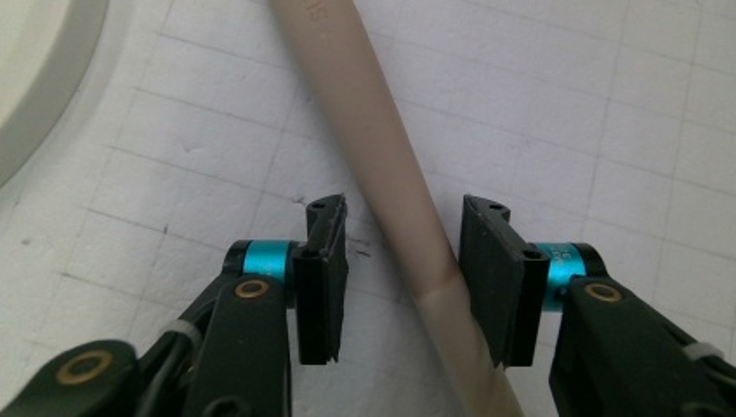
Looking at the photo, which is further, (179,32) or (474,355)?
(179,32)

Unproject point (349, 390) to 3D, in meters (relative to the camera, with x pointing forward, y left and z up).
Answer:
(0.103, 0.005, -0.050)

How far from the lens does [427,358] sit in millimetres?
104

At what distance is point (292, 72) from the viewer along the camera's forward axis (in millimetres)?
116

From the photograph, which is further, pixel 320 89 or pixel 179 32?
pixel 179 32

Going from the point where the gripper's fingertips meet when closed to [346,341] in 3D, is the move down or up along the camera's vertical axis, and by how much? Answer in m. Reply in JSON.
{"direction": "down", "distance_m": 0.031}

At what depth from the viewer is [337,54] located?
9.5 cm

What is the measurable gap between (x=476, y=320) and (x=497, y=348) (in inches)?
0.42

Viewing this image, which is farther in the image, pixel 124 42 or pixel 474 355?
pixel 124 42

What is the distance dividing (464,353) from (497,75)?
0.275 feet

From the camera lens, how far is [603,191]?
0.369 feet

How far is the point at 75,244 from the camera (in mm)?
107

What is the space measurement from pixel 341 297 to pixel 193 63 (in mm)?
87

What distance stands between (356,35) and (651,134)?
96 mm

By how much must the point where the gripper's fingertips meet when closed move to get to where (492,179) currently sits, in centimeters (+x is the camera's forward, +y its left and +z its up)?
(0.0, -2.7, 1.5)

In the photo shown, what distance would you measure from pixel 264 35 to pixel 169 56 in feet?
0.099

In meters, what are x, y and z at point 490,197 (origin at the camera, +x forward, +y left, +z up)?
(0.112, -0.037, 0.003)

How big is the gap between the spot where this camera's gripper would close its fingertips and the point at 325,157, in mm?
31

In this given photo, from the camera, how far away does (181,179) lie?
11.1cm

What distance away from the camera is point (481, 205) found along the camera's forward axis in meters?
0.087

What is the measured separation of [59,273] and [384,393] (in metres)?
0.098

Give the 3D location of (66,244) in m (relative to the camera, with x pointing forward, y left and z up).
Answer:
(0.107, 0.086, -0.011)

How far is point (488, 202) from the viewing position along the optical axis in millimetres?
89

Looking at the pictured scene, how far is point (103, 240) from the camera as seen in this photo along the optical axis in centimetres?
10.8

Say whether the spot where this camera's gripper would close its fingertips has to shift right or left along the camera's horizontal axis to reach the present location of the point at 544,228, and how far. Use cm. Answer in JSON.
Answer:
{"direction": "right", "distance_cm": 4.2}
